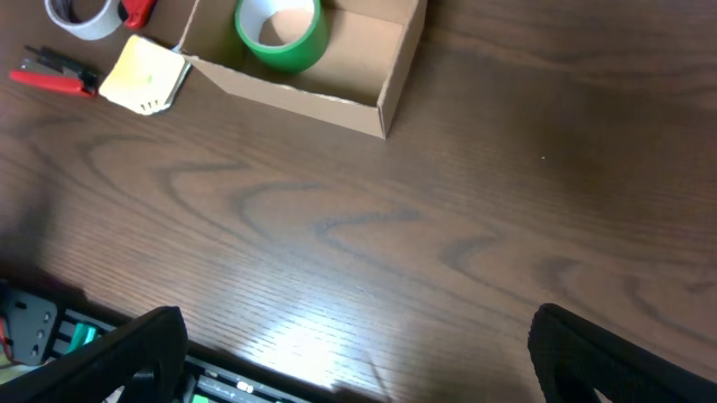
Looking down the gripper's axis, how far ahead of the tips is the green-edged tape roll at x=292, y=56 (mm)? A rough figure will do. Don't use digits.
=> Three hundred twenty-one millimetres
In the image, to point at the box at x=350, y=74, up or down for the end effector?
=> Up
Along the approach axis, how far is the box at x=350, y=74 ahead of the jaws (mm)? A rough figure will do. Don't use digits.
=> Three hundred forty-nine millimetres
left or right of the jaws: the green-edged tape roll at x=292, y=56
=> Left
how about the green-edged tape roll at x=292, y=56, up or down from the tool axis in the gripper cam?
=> Up
